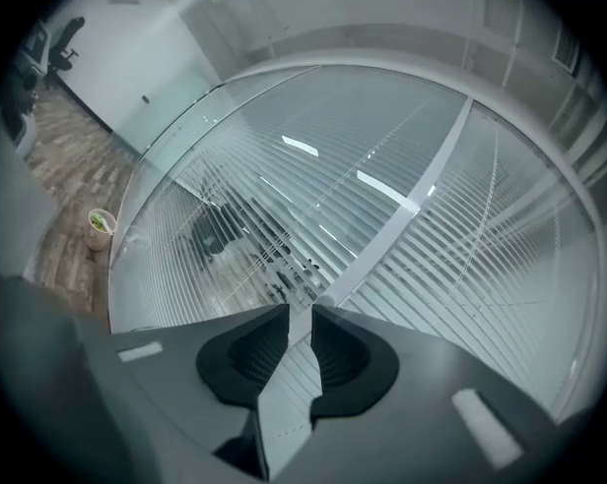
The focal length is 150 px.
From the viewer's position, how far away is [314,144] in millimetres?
372

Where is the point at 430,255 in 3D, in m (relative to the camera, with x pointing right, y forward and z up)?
(0.205, 0.198, -0.023)

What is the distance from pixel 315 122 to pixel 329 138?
114mm

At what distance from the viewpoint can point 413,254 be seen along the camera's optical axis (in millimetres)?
207

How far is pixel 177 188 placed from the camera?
0.533 m

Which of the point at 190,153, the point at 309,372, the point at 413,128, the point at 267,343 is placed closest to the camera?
the point at 267,343

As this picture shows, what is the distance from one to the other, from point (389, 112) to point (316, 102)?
11.42 inches

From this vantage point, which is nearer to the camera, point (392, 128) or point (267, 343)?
point (267, 343)

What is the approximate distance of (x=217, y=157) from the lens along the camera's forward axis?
50.8cm

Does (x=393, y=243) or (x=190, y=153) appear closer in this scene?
(x=393, y=243)

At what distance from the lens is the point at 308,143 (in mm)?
380

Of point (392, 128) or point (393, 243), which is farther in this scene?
point (392, 128)

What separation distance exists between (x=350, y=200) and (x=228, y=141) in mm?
611

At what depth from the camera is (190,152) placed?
0.638m

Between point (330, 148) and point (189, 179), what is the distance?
592 mm

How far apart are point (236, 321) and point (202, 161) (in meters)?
0.746

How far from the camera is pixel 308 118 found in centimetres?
42.4

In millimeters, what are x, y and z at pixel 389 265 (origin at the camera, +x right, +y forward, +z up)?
(135, 213, -37)

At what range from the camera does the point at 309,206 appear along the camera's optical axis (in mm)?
309

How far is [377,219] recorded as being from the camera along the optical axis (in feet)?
0.818

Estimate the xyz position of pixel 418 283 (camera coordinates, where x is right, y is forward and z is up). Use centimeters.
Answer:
(17.5, 19.1, -6.5)

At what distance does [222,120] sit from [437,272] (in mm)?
1148

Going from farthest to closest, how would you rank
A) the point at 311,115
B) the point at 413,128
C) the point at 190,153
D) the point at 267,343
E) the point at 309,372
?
the point at 190,153
the point at 311,115
the point at 413,128
the point at 309,372
the point at 267,343
